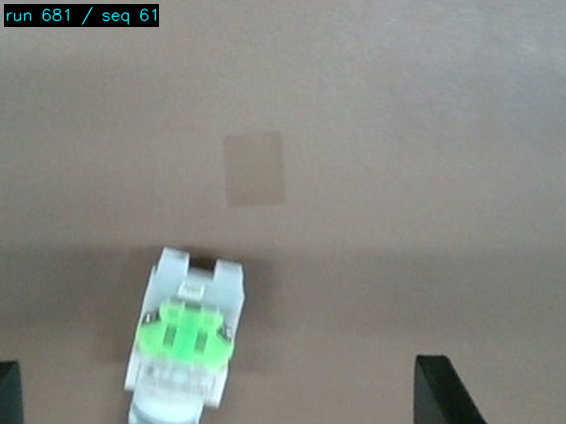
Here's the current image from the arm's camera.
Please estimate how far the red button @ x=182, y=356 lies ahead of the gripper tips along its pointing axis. 83 mm
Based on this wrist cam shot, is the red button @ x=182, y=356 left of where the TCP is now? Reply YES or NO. YES
